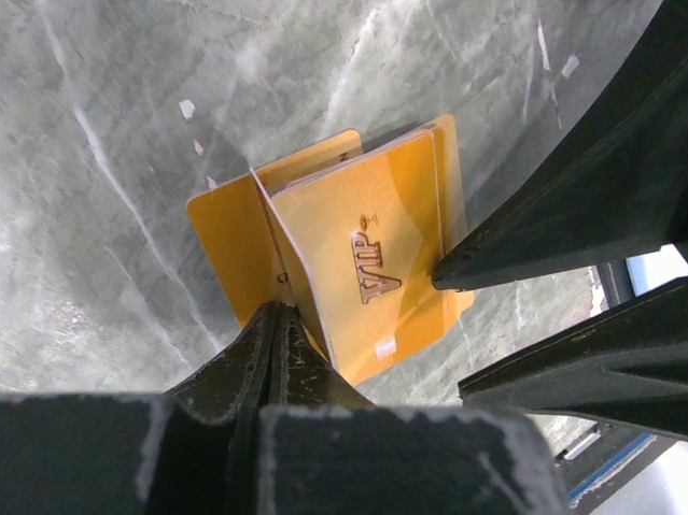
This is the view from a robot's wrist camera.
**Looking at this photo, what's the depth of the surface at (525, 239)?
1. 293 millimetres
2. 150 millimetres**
2

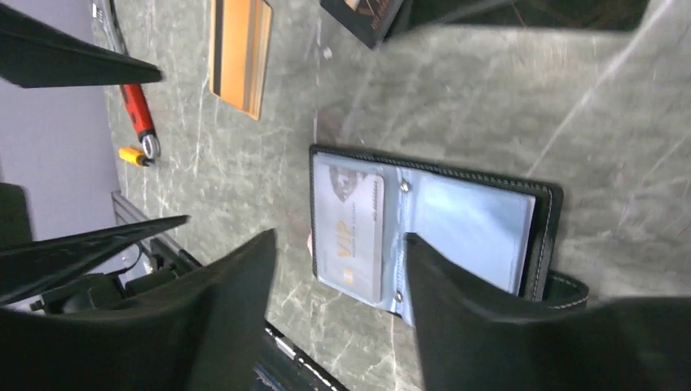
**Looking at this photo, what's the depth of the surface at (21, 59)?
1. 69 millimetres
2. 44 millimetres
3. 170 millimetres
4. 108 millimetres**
3

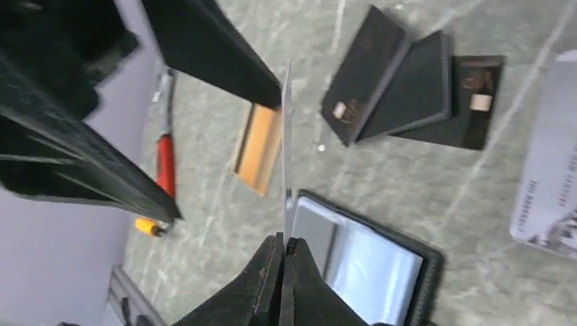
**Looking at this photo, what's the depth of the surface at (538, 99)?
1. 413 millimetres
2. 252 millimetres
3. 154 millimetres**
2

